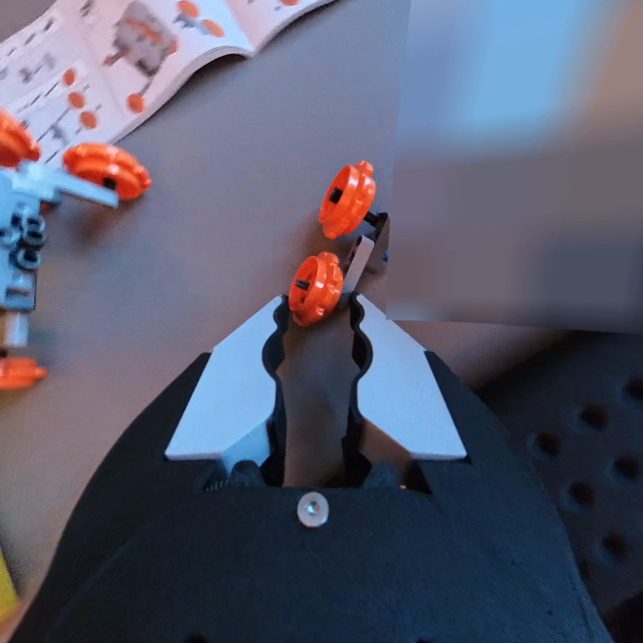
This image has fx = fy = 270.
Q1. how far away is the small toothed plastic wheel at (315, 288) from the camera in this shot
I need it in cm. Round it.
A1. 12

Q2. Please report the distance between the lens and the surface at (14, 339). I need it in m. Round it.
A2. 0.13

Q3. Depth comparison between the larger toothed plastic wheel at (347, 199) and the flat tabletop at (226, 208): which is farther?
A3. flat tabletop

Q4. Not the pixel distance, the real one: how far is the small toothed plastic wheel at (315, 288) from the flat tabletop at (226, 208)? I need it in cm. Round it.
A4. 9

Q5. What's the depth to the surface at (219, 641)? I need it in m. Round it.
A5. 0.04

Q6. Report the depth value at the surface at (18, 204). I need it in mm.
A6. 119

